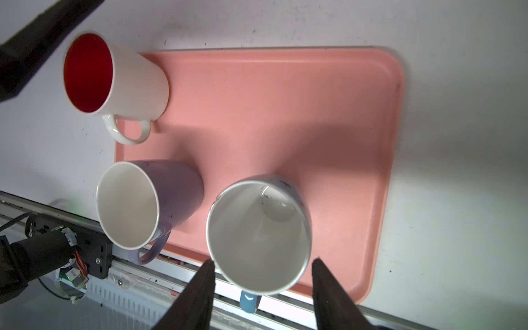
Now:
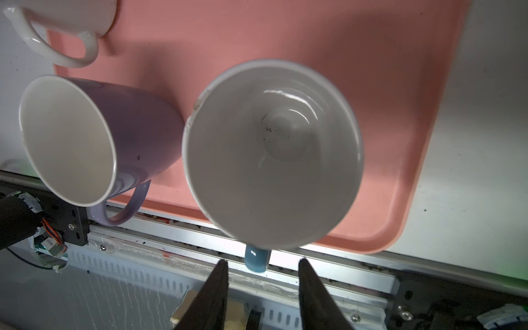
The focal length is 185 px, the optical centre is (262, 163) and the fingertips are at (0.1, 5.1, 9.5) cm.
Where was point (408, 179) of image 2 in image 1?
[372, 244]
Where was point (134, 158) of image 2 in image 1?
[168, 216]
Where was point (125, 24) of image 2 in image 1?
[171, 113]
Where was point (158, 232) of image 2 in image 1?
[169, 272]
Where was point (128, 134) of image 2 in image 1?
[166, 197]
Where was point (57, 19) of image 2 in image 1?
[130, 117]
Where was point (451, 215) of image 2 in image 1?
[412, 277]
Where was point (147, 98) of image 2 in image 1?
[179, 169]
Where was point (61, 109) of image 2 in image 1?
[122, 178]
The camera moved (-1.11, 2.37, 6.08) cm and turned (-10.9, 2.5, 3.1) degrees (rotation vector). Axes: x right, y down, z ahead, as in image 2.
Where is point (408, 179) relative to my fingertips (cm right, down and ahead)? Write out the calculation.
In image 1: (372, 244)
Lens distortion: small
Corrected for the turn = (372, 244) rotated by (10.9, -2.5, -3.1) degrees = (358, 198)
Shift in x = 358 - 408 = -50 px
Pixels from centre = 358 - 262 = 96 px
Depth = (focal length * move right - pixels from centre * move ahead) / shift = (185 * (-1.11) - 96 * 6.08) / (-50) = (-205.35 - 583.68) / (-50) = -789.03 / (-50) = 15.8 cm
Right of the camera = (x - centre x) * depth / focal length = (408 - 262) * 15.8 / 185 = 12.5 cm
Down from the camera = (y - centre y) * depth / focal length = (179 - 163) * 15.8 / 185 = 1.4 cm
Offset = (right, down, depth) - fingertips = (12.5, 1.4, 15.8) - (0.1, 5.1, 9.5) = (12.4, -3.7, 6.3) cm
If I closed now, would that point be between the fingertips? no
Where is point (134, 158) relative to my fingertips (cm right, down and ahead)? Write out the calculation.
In image 1: (168, 216)
Lens distortion: small
Corrected for the turn = (168, 216) rotated by (10.9, -2.5, -3.1) degrees = (163, 185)
Shift in x = 163 - 134 = 29 px
Pixels from centre = 163 - 262 = -99 px
Depth = (focal length * move right - pixels from centre * move ahead) / shift = (185 * (-1.11) - (-99) * 6.08) / 29 = (-205.35 - (-601.92)) / 29 = 396.57 / 29 = 13.7 cm
Right of the camera = (x - centre x) * depth / focal length = (134 - 262) * 13.7 / 185 = -9.5 cm
Down from the camera = (y - centre y) * depth / focal length = (158 - 163) * 13.7 / 185 = -0.4 cm
Offset = (right, down, depth) - fingertips = (-9.5, -0.4, 13.7) - (0.1, 5.1, 9.5) = (-9.6, -5.5, 4.2) cm
If I closed now, would that point be between the fingertips? no
